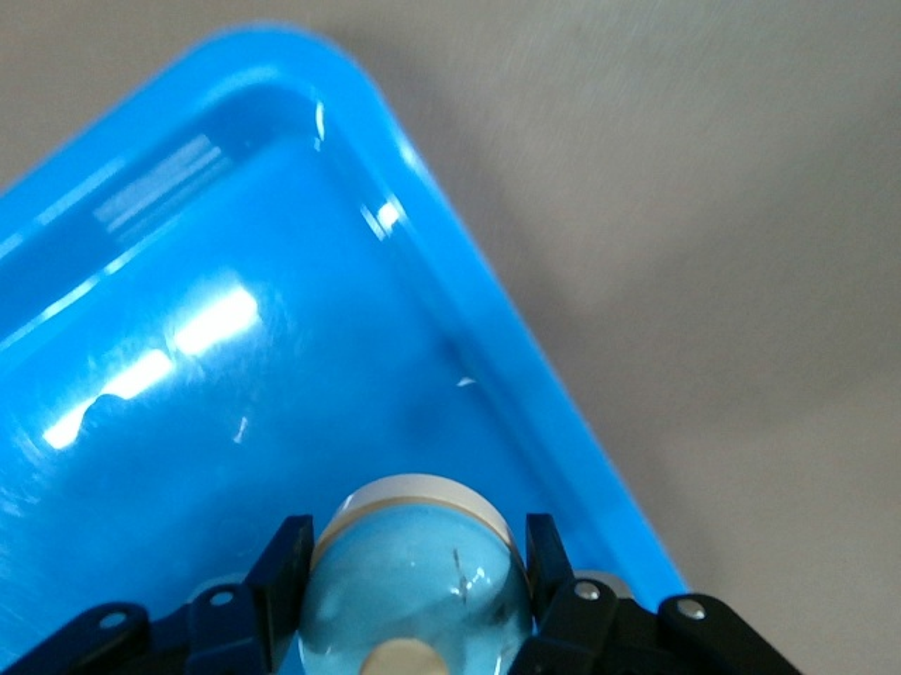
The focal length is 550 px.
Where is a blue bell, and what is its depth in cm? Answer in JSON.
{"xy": [416, 582], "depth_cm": 12.7}
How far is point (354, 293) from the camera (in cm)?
18.8
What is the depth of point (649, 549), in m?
0.179
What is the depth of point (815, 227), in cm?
18.5
